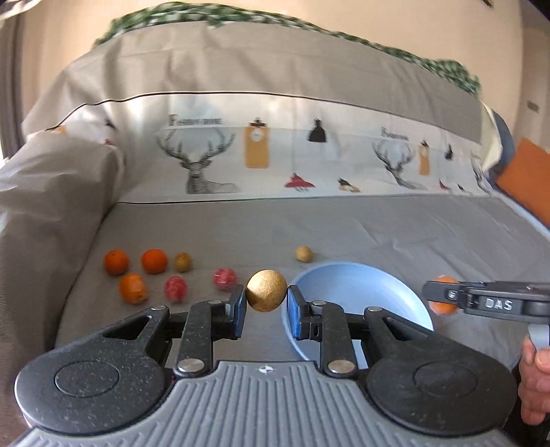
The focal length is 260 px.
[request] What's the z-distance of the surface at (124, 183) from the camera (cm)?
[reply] I'd estimate 53.1 centimeters.
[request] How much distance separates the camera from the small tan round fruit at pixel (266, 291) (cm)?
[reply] Approximately 13.5 centimeters.
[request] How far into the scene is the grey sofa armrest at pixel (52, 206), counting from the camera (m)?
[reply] Its depth is about 0.226 meters.
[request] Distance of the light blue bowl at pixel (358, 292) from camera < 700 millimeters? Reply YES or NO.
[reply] YES
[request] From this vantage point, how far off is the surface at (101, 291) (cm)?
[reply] 28.2 centimeters from the camera.
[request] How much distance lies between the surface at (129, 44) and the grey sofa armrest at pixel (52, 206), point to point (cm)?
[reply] ~48.6 centimeters
